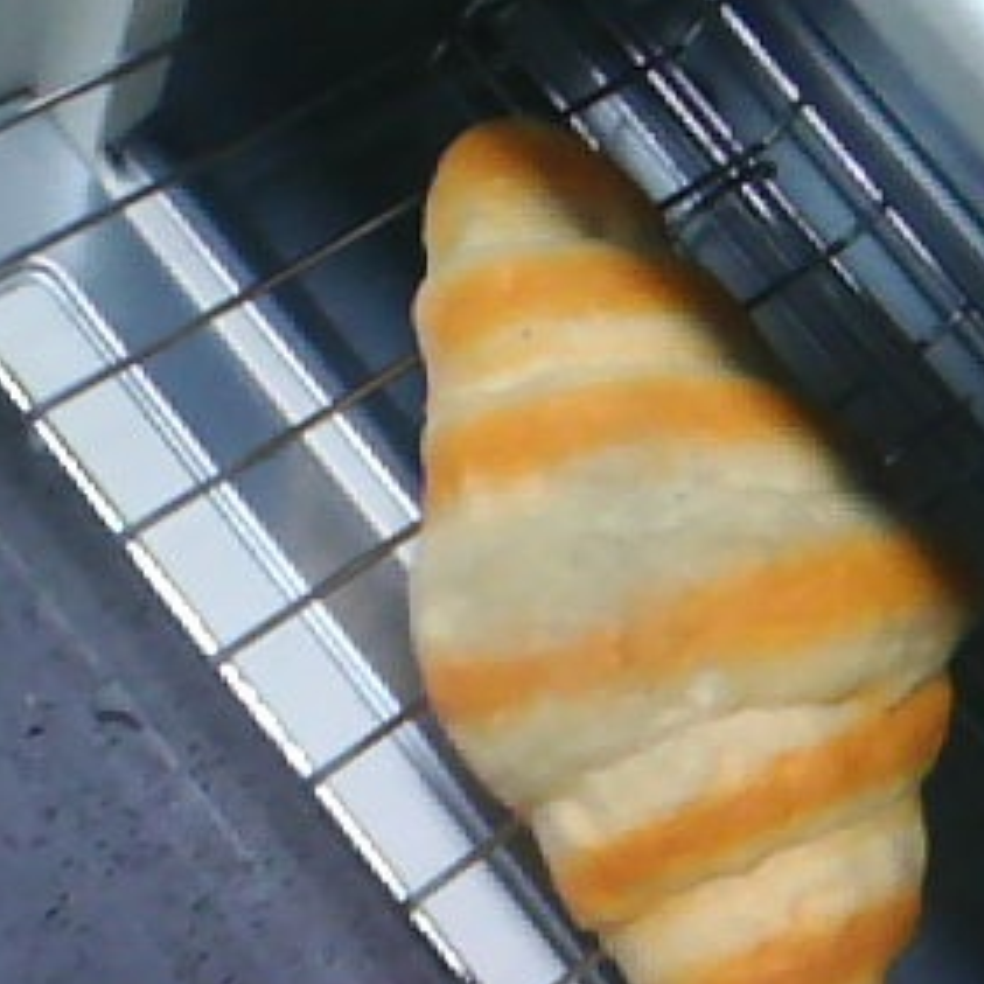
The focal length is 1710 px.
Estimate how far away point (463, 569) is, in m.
0.241
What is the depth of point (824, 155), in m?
0.371
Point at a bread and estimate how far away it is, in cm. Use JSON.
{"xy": [681, 639], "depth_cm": 23.2}
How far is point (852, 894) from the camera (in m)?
0.240
